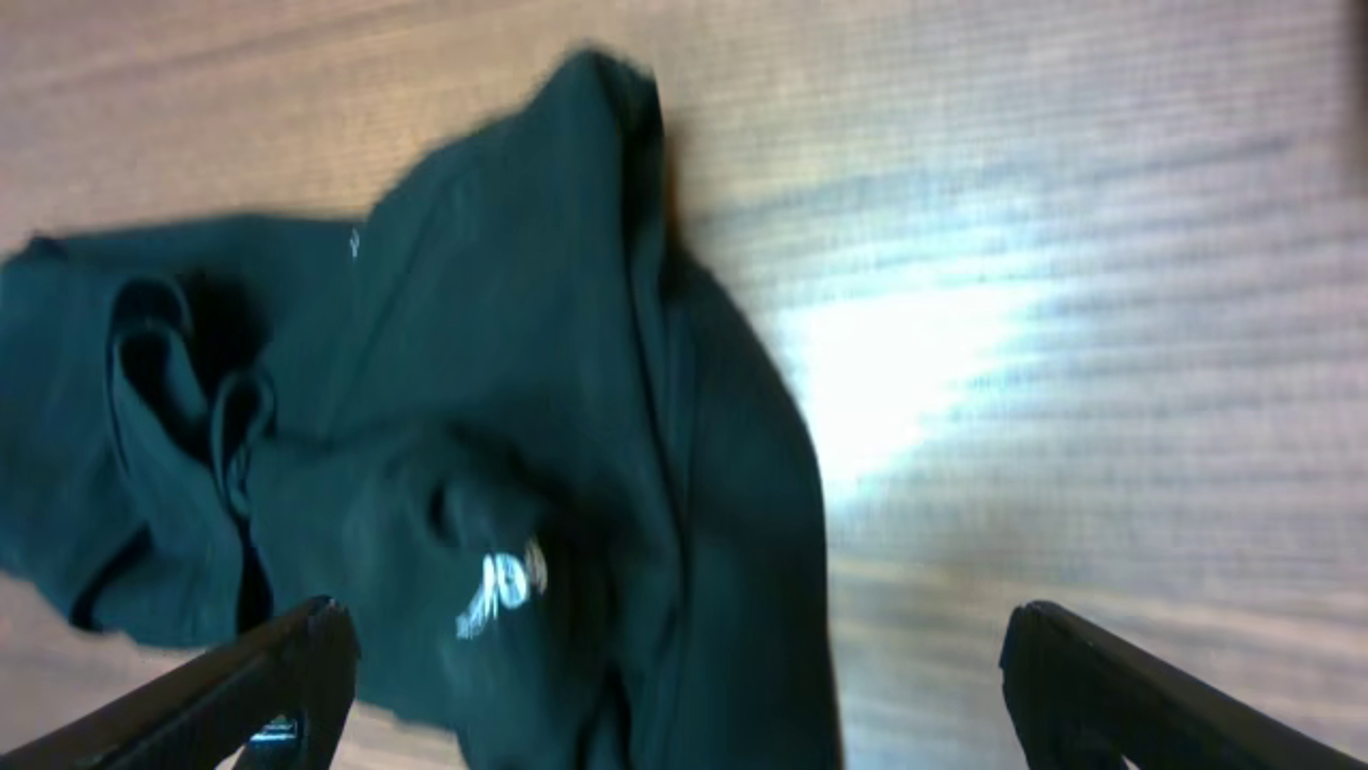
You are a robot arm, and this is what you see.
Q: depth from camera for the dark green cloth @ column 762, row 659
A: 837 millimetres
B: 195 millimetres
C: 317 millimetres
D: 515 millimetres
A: B
